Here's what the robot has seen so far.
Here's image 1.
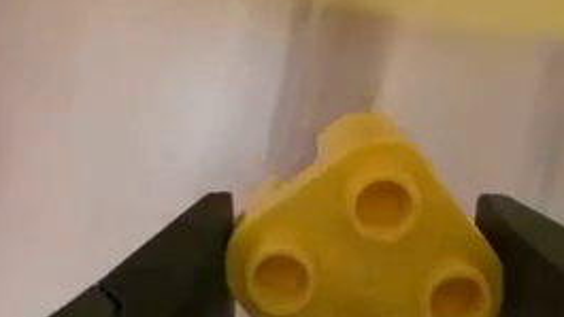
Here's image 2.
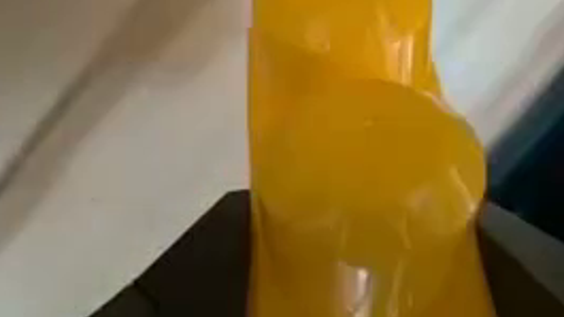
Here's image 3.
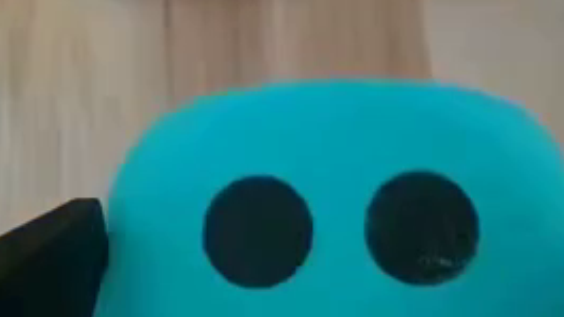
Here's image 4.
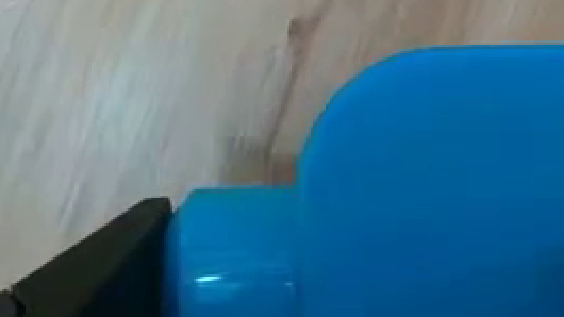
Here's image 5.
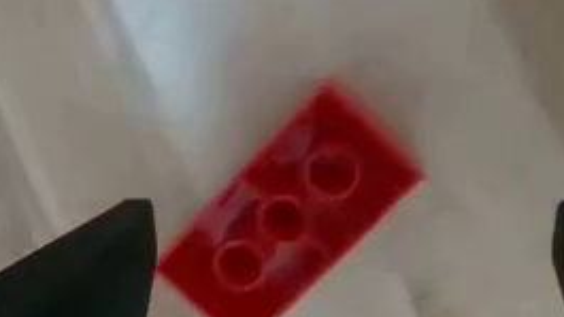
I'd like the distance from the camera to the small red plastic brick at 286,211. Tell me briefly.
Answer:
0.167 metres from the camera.
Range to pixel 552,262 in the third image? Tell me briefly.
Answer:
It's about 0.109 metres away.
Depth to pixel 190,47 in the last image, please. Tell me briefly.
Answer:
The depth is 0.182 metres.
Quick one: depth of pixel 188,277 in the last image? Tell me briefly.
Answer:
Somewhere near 0.172 metres.
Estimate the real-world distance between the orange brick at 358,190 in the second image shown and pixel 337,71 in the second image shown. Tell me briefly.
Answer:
approx 0.023 metres
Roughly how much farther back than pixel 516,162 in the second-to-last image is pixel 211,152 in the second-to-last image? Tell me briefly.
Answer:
About 0.046 metres.
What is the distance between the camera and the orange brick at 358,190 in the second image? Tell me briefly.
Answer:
Roughly 0.074 metres from the viewpoint.
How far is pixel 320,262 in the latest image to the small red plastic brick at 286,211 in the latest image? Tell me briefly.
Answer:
Approximately 0.015 metres.
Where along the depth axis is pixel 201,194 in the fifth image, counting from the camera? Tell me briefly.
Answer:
Close to 0.192 metres.
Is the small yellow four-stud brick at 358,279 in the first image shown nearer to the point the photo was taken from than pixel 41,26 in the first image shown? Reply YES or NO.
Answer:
YES
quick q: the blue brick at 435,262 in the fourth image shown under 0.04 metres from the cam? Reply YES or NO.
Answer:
NO
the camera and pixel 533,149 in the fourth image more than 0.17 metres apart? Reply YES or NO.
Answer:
NO
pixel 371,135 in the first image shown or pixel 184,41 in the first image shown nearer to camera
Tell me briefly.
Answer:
It looks like pixel 371,135 in the first image shown is nearer.
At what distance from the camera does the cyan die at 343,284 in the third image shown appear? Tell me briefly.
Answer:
Depth: 0.111 metres.
